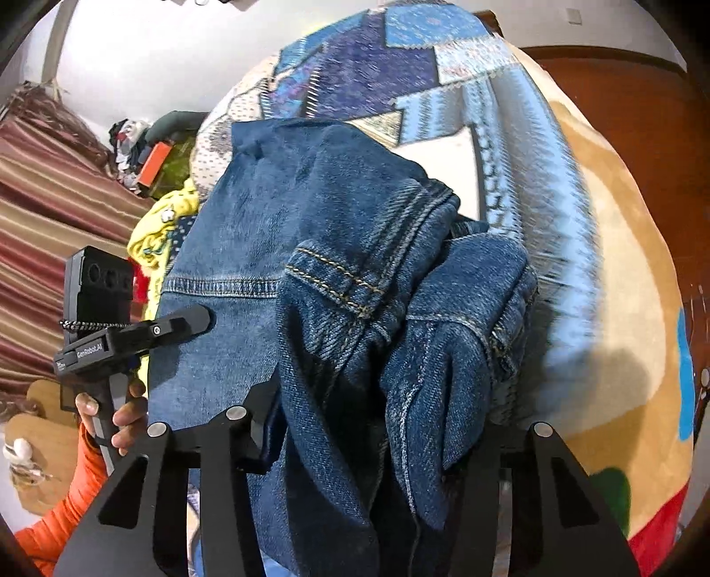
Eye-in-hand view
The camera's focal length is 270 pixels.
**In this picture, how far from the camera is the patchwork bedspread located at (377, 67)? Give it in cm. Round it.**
33 centimetres.

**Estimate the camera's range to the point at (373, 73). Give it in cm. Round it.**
I'd say 33 centimetres.

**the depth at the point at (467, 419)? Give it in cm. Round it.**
I'd say 6 centimetres.

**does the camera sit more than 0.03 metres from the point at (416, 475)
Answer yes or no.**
Yes

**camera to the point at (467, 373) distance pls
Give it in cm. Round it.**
About 7 centimetres from the camera.

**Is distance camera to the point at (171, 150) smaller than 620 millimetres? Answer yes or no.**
No

